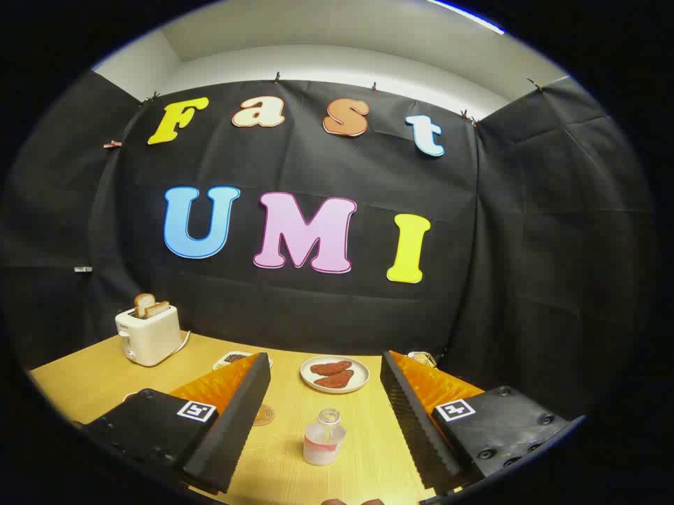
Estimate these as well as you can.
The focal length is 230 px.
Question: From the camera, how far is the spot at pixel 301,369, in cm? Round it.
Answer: 54 cm.

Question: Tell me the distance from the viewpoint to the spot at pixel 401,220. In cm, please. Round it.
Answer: 81 cm.

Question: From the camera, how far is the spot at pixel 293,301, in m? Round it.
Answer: 0.76 m.

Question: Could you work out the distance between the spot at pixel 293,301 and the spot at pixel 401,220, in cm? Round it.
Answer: 50 cm.

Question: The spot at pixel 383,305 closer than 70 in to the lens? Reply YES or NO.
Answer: YES.

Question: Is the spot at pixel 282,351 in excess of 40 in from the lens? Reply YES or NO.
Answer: NO.

